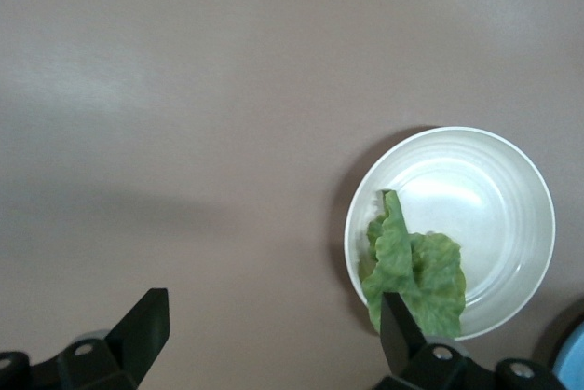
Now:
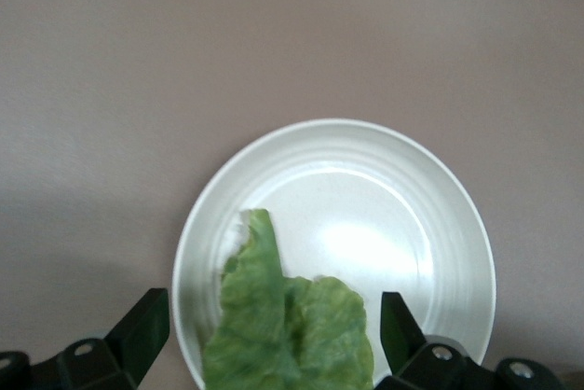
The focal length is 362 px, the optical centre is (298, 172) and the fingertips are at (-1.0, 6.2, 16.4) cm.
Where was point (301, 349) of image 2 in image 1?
[420, 278]
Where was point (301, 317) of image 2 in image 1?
[419, 259]
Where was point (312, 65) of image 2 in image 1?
[424, 76]
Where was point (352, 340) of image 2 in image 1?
[451, 271]
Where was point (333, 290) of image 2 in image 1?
[442, 242]
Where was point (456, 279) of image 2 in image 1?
[524, 229]
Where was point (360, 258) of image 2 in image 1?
[458, 218]
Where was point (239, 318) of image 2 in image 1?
[387, 263]
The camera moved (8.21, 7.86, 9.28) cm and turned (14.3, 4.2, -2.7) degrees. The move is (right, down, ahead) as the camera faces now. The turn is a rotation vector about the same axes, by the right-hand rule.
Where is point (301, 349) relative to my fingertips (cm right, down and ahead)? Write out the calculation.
Same point in image 1: (420, 278)
Lens distortion: small
With the camera's turn undone = (420, 278) rotated by (-14.3, -4.2, 2.7) degrees = (395, 388)
Disparity in x = 395 - 301 = 94 px
Pixels from centre = 395 - 298 = 97 px
Depth = (focal length * move right - pixels from centre * move ahead) / disparity = (362 * 8.21 - 97 * 9.28) / 94 = (2972.02 - 900.16) / 94 = 2071.86 / 94 = 22.0 cm
Right of the camera = (x - centre x) * depth / focal length = (301 - 298) * 22.0 / 362 = 0.2 cm
Down from the camera = (y - centre y) * depth / focal length = (349 - 172) * 22.0 / 362 = 10.8 cm
From the fingertips = (right, down, depth) - fingertips = (0.2, 10.8, 22.0) - (-1.0, 6.2, 16.4) = (1.2, 4.6, 5.6) cm
Would closing now pinch that exact spot? no
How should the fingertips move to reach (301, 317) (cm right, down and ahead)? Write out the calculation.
Same point in image 1: (419, 259)
Lens distortion: small
With the camera's turn undone = (419, 259) rotated by (-14.3, -4.2, 2.7) degrees = (394, 365)
Disparity in x = 394 - 301 = 93 px
Pixels from centre = 394 - 298 = 96 px
Depth = (focal length * move right - pixels from centre * move ahead) / disparity = (362 * 8.21 - 96 * 9.28) / 93 = (2972.02 - 890.88) / 93 = 2081.14 / 93 = 22.4 cm
Right of the camera = (x - centre x) * depth / focal length = (301 - 298) * 22.4 / 362 = 0.2 cm
Down from the camera = (y - centre y) * depth / focal length = (317 - 172) * 22.4 / 362 = 9.0 cm
From the fingertips = (right, down, depth) - fingertips = (0.2, 9.0, 22.4) - (-1.0, 6.2, 16.4) = (1.2, 2.8, 6.0) cm
Would closing now pinch that exact spot? no
